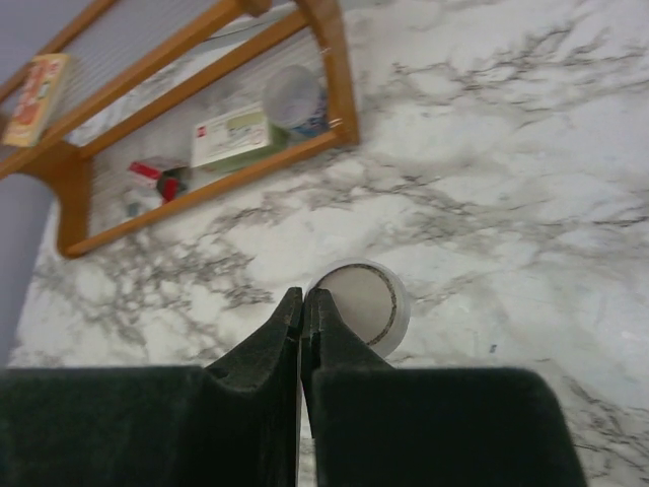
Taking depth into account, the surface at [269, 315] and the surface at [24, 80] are 41.5 centimeters apart.
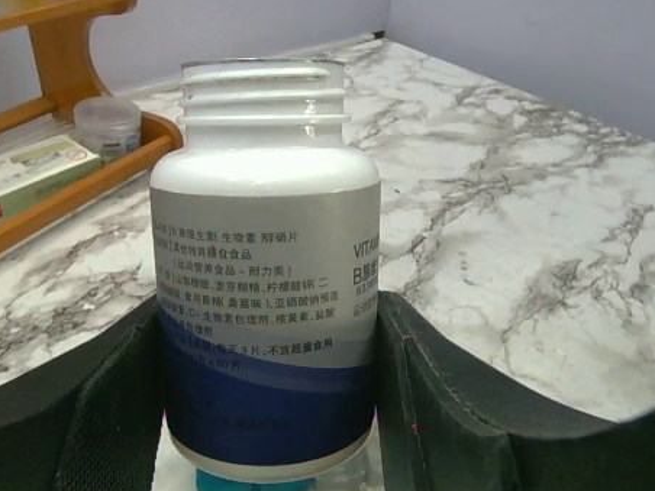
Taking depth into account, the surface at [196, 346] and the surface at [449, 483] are 5.6 centimeters apart.
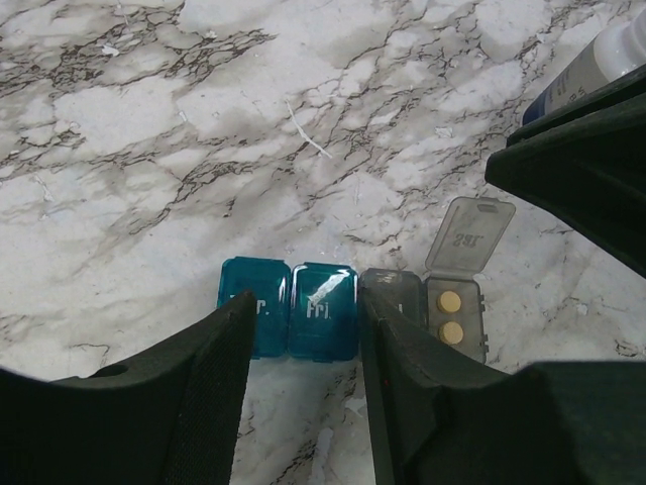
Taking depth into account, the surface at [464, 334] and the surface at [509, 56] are 20.2 centimeters apart.
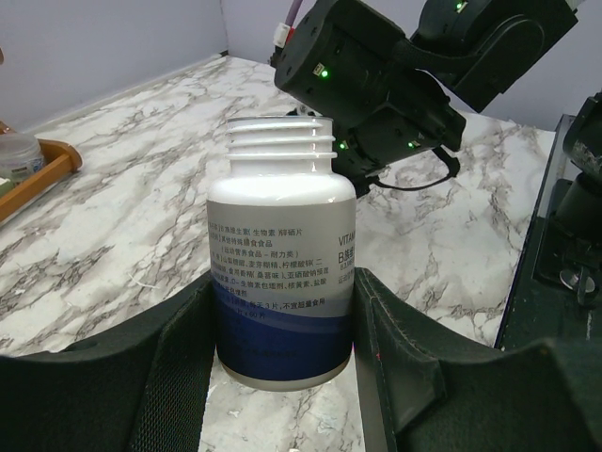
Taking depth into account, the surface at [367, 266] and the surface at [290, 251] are 28.3 centimeters apart.
